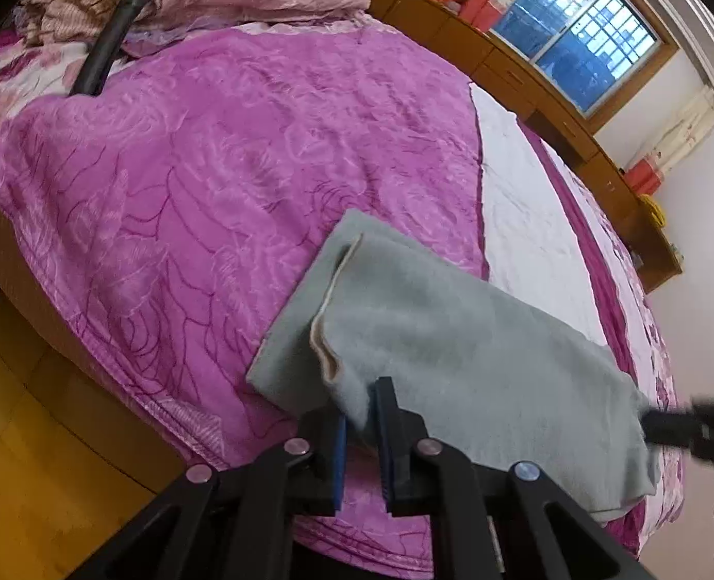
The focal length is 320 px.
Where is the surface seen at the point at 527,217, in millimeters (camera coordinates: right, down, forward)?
(252, -110, 412)

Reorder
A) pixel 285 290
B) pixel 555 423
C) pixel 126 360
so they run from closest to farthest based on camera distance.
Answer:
pixel 126 360, pixel 285 290, pixel 555 423

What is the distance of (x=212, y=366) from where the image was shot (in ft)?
0.37

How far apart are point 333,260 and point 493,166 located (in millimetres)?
424

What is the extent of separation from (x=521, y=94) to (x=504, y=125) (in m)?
1.49

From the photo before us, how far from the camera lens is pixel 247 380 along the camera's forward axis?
116mm

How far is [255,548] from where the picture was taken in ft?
0.13

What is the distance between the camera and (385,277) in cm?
16.7

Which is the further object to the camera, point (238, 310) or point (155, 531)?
point (238, 310)

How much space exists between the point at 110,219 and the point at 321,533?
6.44 inches

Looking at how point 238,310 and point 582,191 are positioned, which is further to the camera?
point 582,191

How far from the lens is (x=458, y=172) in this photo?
36.6cm

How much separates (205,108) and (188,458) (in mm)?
218

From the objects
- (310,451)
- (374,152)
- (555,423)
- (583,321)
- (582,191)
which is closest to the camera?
(310,451)

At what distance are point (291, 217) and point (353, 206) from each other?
0.169ft

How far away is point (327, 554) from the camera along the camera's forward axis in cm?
9.7

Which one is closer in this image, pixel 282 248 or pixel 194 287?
pixel 194 287

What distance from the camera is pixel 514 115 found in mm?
1267

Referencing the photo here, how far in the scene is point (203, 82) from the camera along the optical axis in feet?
0.65

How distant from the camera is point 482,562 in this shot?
0.121 feet

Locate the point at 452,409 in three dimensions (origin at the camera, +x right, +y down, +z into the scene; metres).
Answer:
(0.051, 0.063, 0.154)

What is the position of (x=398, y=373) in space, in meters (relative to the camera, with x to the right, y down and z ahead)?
(0.020, 0.040, 0.147)

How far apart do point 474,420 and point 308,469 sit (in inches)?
4.76
